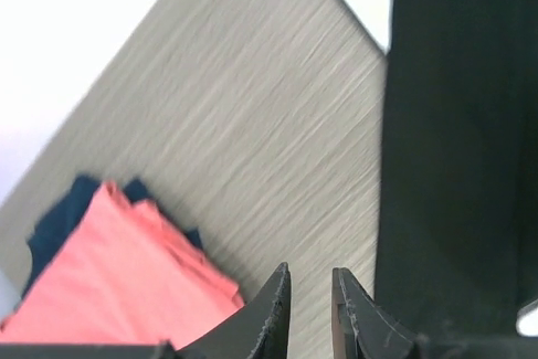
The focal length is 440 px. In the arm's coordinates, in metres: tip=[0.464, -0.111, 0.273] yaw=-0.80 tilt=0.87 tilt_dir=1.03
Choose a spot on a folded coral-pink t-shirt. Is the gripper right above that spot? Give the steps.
Folded coral-pink t-shirt: at (114, 273)
Going straight down, the gripper lands at: (398, 229)
Gap right in the image ~ -0.268 m
Gap up in the image ~ -0.044 m
Image right, in the arm's axes = (cos(yaw), sin(yaw)) = (cos(-0.80), sin(-0.80)) = (0.697, -0.717)
Image up, in the arm's axes = (-sin(yaw), cos(yaw)) = (0.717, 0.697)
Move = gap right * image right + gap up * image up = -0.268 * (0.697, -0.717) + (-0.044) * (0.717, 0.697) = (-0.218, 0.161) m
Goal = tip + move = (0.464, -0.111) + (-0.218, 0.161) = (0.246, 0.050) m
Length of the move = sqrt((-0.218)**2 + 0.161**2) = 0.271 m
Lined up (within 0.02 m)? 0.271 >= 0.02, so no
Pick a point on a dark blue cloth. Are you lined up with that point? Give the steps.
Dark blue cloth: at (67, 201)
Going straight down, the gripper lands at: (398, 229)
Gap right in the image ~ -0.346 m
Gap up in the image ~ 0.027 m
Image right, in the arm's axes = (cos(yaw), sin(yaw)) = (cos(-0.80), sin(-0.80)) = (0.697, -0.717)
Image up, in the arm's axes = (-sin(yaw), cos(yaw)) = (0.717, 0.697)
Move = gap right * image right + gap up * image up = -0.346 * (0.697, -0.717) + 0.027 * (0.717, 0.697) = (-0.222, 0.267) m
Goal = tip + move = (0.464, -0.111) + (-0.222, 0.267) = (0.242, 0.156) m
Length of the move = sqrt((-0.222)**2 + 0.267**2) = 0.347 m
Lined up (within 0.02 m)? 0.347 >= 0.02, so no
